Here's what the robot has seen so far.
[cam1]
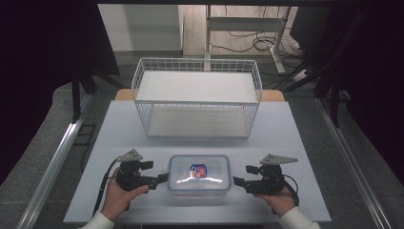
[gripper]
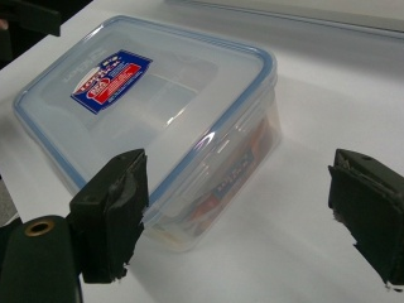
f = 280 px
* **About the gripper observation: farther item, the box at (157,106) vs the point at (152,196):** the box at (157,106)
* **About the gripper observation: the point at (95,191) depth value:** 72 mm
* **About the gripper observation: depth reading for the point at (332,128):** 189 mm
